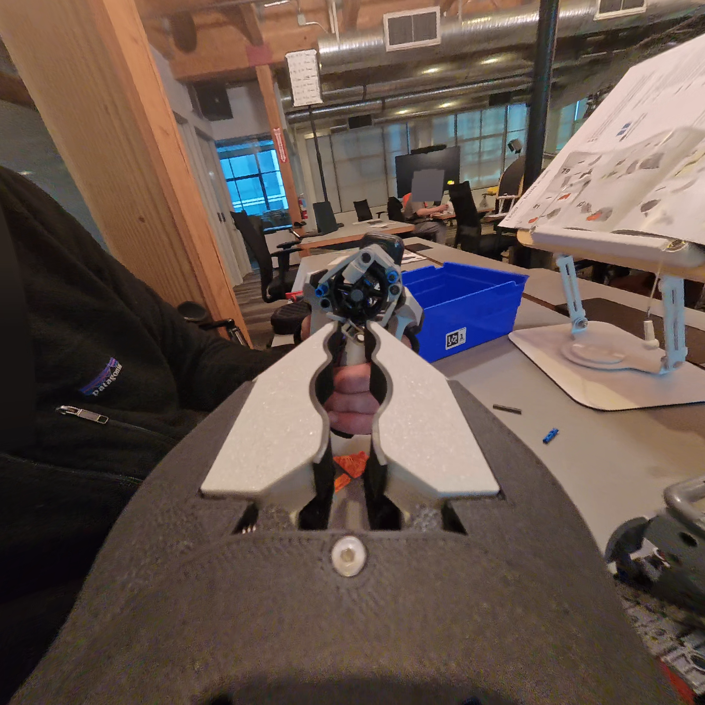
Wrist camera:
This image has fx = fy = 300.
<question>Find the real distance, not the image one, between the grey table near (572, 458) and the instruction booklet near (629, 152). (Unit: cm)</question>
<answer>Looks like 38.2 centimeters.</answer>
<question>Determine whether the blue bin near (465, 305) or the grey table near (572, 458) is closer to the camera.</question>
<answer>The grey table is closest.</answer>
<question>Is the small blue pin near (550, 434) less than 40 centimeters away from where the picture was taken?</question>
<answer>yes</answer>
